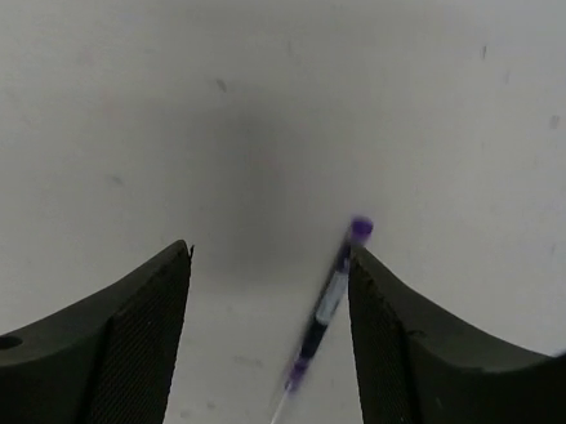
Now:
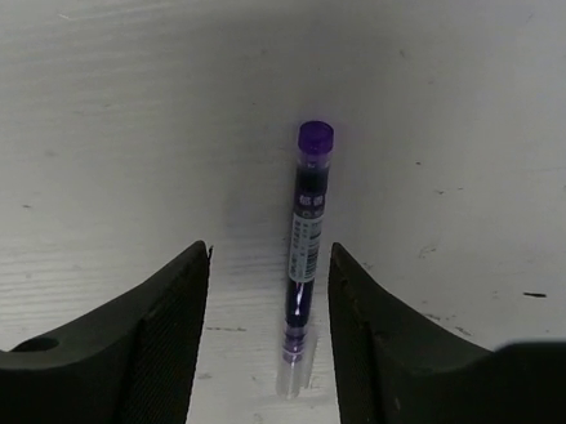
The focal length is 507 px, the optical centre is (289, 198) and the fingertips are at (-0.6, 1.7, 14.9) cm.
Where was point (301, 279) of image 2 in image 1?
[325, 318]
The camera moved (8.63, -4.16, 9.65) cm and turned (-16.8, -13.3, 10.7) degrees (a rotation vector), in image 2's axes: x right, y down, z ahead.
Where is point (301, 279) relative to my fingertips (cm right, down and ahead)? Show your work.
Match in image 1: (325, 318)
Lens distortion: small
Corrected for the turn = (325, 318) rotated by (16.8, 13.3, -10.7) degrees = (454, 149)
Disparity in x = 454 - 301 = 153 px
Pixels from centre = 454 - 289 = 165 px
Depth = (focal length * move right - pixels from centre * move ahead) / disparity = (507 * 8.63 - 165 * 9.65) / 153 = (4375.41 - 1592.25) / 153 = 2783.16 / 153 = 18.2 cm
Right of the camera = (x - centre x) * depth / focal length = (301 - 289) * 18.2 / 507 = 0.4 cm
Down from the camera = (y - centre y) * depth / focal length = (279 - 198) * 18.2 / 507 = 2.9 cm
From the fingertips = (right, down, depth) - fingertips = (0.4, 2.9, 18.2) - (-0.6, 1.7, 14.9) = (1.0, 1.2, 3.3) cm
Is that point where the fingertips would close? no
